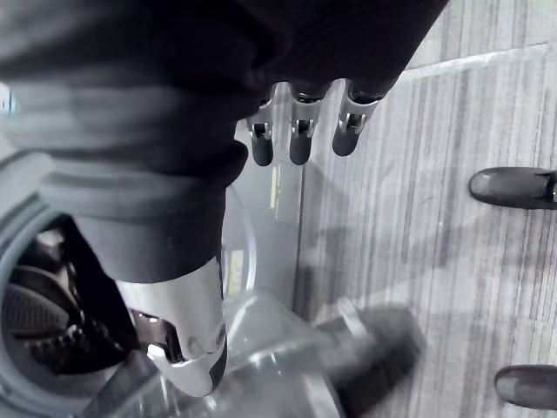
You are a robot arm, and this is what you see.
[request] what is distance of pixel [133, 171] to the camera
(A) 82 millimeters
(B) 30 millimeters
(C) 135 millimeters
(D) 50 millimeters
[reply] (D) 50 millimeters
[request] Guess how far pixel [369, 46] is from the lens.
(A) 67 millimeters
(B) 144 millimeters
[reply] (A) 67 millimeters
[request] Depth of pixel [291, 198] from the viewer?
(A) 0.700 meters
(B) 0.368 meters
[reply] (A) 0.700 meters
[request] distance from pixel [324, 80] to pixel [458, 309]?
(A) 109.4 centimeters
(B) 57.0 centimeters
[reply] (B) 57.0 centimeters
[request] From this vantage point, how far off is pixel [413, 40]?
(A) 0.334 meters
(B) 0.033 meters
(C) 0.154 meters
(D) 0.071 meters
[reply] (D) 0.071 meters
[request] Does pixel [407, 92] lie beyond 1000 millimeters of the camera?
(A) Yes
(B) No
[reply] (B) No
